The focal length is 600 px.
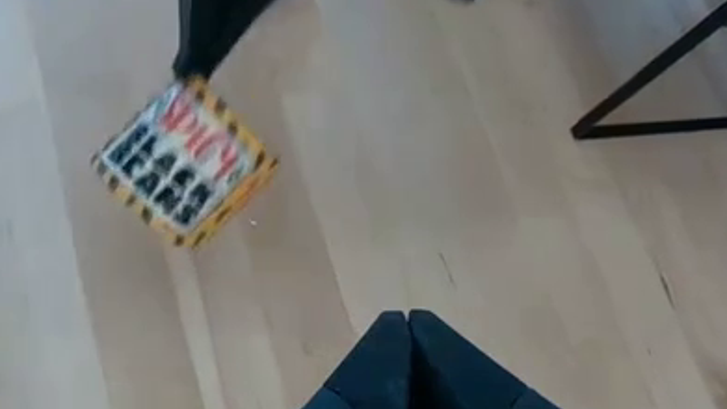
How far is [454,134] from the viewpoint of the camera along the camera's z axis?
17.22 inches

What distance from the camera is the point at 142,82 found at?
1.254 ft

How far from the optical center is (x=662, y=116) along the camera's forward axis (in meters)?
0.506

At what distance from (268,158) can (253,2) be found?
0.066 m

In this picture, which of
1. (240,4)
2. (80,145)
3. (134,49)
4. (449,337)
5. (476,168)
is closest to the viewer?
(449,337)

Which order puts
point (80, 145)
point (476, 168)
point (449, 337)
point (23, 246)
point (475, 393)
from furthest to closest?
point (476, 168), point (80, 145), point (23, 246), point (449, 337), point (475, 393)

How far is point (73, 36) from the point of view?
1.249 ft

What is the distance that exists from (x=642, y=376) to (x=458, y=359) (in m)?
0.383

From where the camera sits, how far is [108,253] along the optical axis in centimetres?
33.7

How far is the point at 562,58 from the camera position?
1.625 feet

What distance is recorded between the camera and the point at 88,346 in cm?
31.6

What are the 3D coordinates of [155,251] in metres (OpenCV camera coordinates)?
(-0.121, 0.028, 0.346)

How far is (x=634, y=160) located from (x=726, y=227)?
91 mm

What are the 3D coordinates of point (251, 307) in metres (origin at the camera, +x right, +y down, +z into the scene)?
(-0.066, 0.061, 0.350)

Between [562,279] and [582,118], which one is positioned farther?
[582,118]

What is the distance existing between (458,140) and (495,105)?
0.048 metres

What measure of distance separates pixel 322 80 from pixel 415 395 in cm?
35.6

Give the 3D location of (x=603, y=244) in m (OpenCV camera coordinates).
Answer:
(0.173, 0.029, 0.440)

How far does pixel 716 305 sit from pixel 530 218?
16.0 cm

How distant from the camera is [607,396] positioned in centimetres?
39.5

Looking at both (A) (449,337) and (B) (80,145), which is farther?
(B) (80,145)

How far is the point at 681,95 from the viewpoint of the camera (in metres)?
0.521
